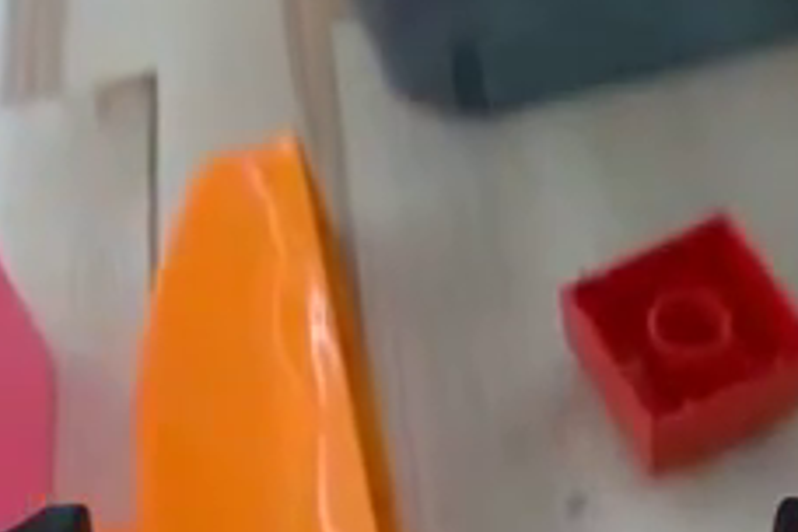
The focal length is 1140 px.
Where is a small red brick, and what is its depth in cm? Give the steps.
Location: (694, 341)
Endpoints: (646, 249), (750, 439)
Size in the image = sqrt((750 - 646)^2 + (439 - 249)^2) = 217 px
Physical size: about 3.7 cm
Distance = focal length * physical size / size in the image = 1140 * 3.7 / 217 = 19.4 cm
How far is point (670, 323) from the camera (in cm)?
19.0
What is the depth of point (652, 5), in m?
0.216
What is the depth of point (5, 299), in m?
0.216
